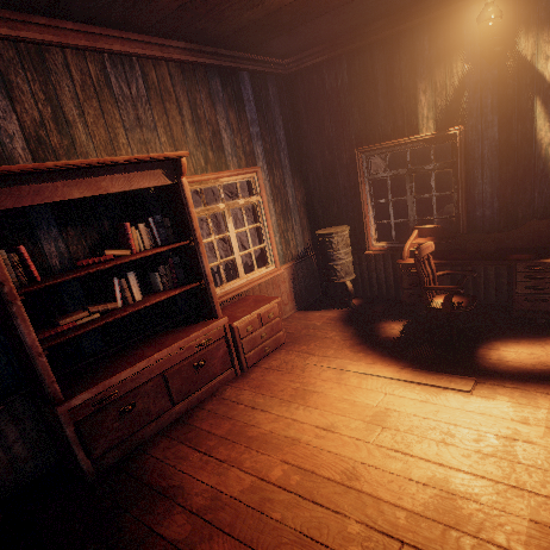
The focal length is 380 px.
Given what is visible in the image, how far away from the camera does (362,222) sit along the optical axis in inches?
250

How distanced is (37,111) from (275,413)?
143 inches

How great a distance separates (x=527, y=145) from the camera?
15.2 feet

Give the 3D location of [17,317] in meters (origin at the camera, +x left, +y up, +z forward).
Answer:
(2.00, -0.35, 3.10)

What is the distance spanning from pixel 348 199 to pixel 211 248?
27.2 feet

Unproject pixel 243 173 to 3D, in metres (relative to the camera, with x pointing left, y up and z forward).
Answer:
(0.43, 1.43, 5.66)

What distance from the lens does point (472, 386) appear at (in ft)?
11.6

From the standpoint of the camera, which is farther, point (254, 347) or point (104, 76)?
point (254, 347)

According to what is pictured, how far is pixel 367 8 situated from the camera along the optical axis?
4794mm

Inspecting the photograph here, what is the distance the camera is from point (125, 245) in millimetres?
4210

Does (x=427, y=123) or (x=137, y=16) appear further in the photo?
(x=427, y=123)

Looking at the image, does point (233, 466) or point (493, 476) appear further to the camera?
point (233, 466)

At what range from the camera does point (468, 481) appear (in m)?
2.52

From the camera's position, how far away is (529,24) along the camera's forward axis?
4.34 meters

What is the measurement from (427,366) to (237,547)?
2702mm

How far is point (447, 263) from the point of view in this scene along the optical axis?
4.89 meters

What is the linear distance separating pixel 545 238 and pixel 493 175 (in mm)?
1050

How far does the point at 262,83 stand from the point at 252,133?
0.82 m

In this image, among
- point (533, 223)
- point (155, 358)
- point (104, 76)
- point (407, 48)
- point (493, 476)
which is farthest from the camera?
point (407, 48)

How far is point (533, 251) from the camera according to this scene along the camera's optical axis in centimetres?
455

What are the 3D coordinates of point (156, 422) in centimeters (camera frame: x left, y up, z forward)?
(123, -155, 395)

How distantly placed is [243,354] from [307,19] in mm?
4132

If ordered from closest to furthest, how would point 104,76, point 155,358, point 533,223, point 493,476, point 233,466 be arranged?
point 493,476
point 233,466
point 155,358
point 104,76
point 533,223
